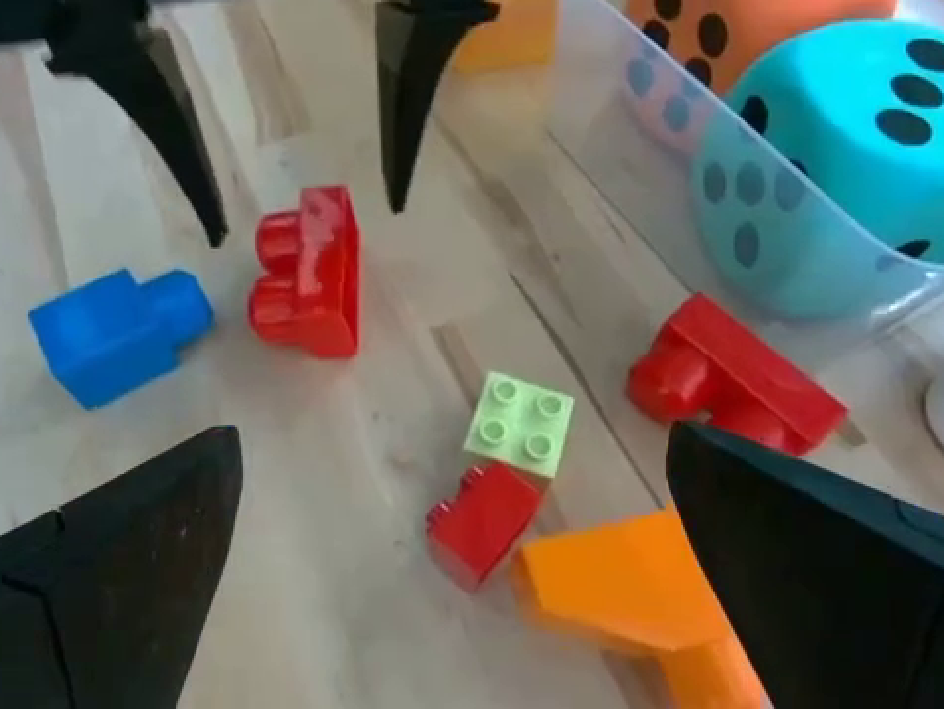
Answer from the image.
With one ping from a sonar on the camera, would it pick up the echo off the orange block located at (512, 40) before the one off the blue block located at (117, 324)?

no

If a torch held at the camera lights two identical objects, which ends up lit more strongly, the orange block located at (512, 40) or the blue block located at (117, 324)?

the blue block

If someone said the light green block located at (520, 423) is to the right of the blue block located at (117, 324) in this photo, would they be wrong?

no

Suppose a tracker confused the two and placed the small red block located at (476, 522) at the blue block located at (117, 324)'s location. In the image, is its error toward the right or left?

left

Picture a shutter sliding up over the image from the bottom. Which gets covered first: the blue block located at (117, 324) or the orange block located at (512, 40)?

the blue block

